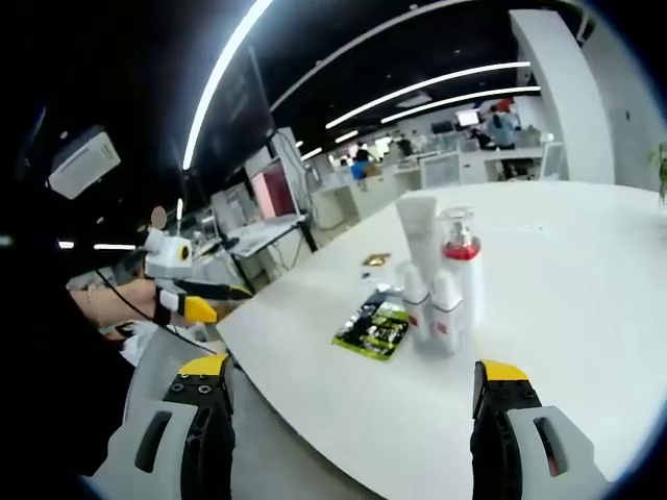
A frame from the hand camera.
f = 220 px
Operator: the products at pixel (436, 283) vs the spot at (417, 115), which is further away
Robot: the spot at (417, 115)
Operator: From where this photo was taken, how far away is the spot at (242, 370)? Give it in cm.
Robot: around 34.4 cm
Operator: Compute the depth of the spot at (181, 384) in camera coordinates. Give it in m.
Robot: around 0.063 m
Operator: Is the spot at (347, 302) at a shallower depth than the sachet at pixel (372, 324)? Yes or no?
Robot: no
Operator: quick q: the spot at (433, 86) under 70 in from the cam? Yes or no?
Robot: no
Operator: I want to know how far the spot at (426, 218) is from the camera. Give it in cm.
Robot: around 22.8 cm
